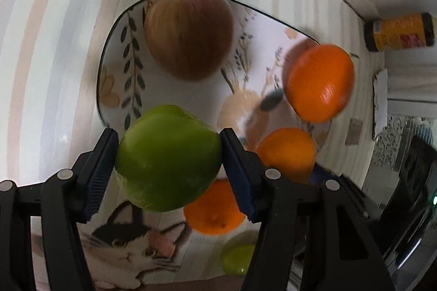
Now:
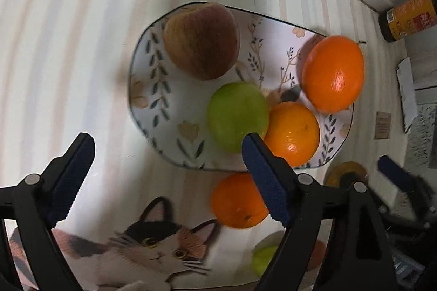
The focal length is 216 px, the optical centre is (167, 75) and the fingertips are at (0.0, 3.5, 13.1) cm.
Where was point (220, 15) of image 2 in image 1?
[221, 8]
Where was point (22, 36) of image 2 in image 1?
out of view
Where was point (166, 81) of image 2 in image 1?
[140, 75]
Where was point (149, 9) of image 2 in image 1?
out of view
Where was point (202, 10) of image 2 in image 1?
out of view
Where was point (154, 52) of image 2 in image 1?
[130, 40]
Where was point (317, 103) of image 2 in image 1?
[301, 111]
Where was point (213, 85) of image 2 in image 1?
[195, 83]
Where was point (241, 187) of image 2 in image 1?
[218, 194]
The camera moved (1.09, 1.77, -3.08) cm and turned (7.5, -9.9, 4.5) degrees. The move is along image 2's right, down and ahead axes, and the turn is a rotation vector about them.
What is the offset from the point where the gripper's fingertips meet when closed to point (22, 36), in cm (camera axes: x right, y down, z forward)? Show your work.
Same point in image 1: out of view, so can't triangulate
Depth by eye ≈ 20.8 cm
Right of the camera ≈ -16.9 cm
Down from the camera ≈ -4.6 cm
From the fingertips = (right, down, depth) - fingertips = (-16.9, -4.6, 20.8) - (0.0, 3.5, 13.1) = (-16.9, -8.1, 7.7) cm
Between the fingers? no
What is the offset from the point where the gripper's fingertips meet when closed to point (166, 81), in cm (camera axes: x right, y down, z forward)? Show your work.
Same point in image 1: (140, 75)
Lens distortion: small
With the camera's turn undone = (140, 75) rotated by (-7.5, 9.9, -4.5) degrees = (179, 104)
Disparity in y = 104 - 81 = 23 px
Pixels from centre = 104 - 75 = 29 px
Depth = (focal length * move down - pixels from centre * move ahead) / disparity = (216 * 1.77 - 29 * (-3.08)) / 23 = (382.32 - (-89.32)) / 23 = 471.64 / 23 = 20.5 cm
Right of the camera = (x - centre x) * depth / focal length = (166 - 167) * 20.5 / 216 = -0.1 cm
Down from the camera = (y - centre y) * depth / focal length = (81 - 75) * 20.5 / 216 = 0.6 cm
From the fingertips = (right, down, depth) - fingertips = (-0.1, 0.6, 20.5) - (0.0, 3.5, 13.1) = (-0.1, -2.9, 7.4) cm
Between the fingers? no
